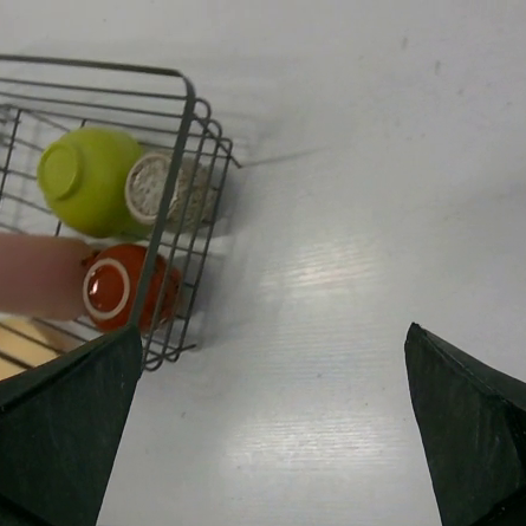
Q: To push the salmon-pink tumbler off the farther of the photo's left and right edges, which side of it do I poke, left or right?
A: left
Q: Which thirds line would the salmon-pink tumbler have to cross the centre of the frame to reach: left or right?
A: right
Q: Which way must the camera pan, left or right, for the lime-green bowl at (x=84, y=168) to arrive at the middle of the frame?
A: left
